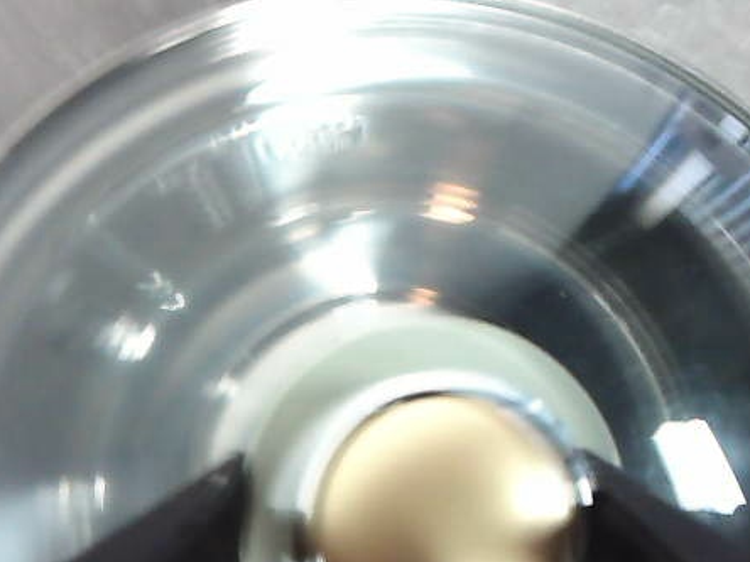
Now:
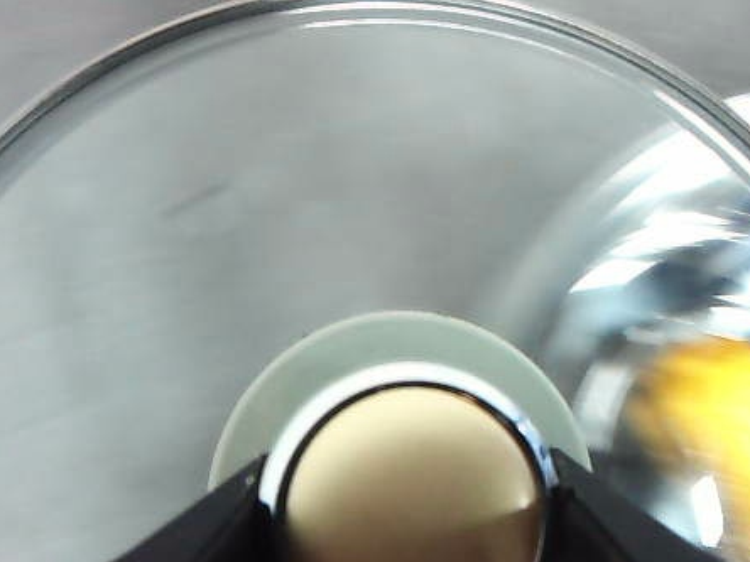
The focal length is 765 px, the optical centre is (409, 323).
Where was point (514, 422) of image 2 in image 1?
moved
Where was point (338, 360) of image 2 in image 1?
moved
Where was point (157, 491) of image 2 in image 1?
out of view
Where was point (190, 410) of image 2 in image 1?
out of view
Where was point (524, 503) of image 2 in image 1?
moved
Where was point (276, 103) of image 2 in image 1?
out of view
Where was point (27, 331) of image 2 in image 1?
out of view
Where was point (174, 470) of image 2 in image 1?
out of view
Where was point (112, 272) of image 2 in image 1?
out of view
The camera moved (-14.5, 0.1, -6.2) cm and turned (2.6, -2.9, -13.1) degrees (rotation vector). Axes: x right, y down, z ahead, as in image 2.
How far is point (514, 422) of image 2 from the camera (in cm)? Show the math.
Match in image 1: it moved, so can't triangulate
Estimated depth ≈ 11.0 cm
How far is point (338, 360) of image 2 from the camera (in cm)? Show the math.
Match in image 1: it moved, so can't triangulate
Estimated depth ≈ 12.3 cm
